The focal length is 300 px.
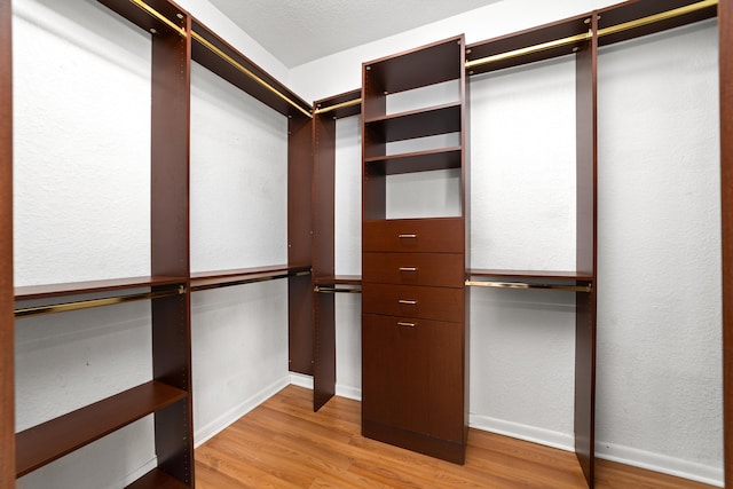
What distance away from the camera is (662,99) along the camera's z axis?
1548mm

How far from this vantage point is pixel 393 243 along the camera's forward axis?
1.72 metres

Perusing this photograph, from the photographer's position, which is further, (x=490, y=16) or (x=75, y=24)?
(x=490, y=16)

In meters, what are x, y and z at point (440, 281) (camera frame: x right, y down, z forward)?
(0.40, 0.20, 1.62)

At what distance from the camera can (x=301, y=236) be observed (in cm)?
242

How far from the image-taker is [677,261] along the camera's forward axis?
60.4 inches

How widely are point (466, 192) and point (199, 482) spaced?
2.07m

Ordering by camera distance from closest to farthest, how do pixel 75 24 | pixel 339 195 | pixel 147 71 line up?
pixel 75 24 < pixel 147 71 < pixel 339 195

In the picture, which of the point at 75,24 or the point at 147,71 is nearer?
the point at 75,24

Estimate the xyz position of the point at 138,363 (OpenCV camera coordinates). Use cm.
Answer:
(-111, 58, 147)

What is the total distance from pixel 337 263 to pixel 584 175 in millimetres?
1658

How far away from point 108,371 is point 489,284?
6.24ft

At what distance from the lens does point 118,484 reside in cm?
140

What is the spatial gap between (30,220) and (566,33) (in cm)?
257

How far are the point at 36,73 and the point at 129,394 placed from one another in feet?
4.52

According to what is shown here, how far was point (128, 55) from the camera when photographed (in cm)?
145

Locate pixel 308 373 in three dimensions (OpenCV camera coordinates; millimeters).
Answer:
(-468, 1047, 2438)

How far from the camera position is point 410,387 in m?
1.68

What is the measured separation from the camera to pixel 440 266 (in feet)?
5.29

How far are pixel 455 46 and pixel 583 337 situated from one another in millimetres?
1695

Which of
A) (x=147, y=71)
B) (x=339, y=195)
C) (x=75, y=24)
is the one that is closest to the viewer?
(x=75, y=24)

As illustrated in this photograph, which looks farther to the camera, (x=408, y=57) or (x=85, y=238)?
(x=408, y=57)

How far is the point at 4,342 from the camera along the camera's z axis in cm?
54
